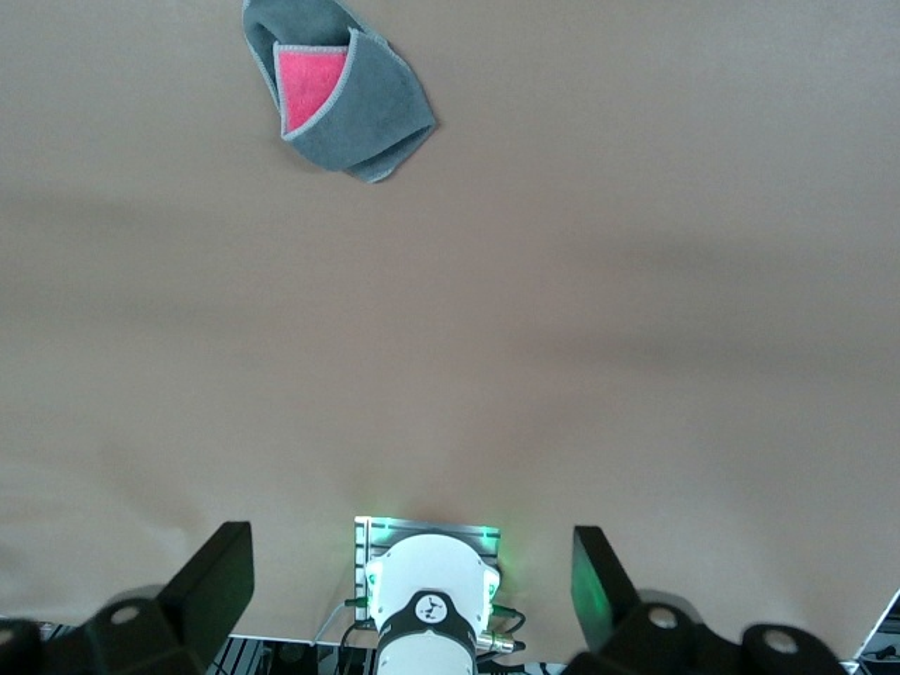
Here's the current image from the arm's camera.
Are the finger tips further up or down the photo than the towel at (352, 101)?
Down.
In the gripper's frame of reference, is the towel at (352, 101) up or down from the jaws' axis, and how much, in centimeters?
Up: 22.8 centimeters.
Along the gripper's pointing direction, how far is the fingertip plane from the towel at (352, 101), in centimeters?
33.2 centimeters.
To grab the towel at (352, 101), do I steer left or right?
Left.
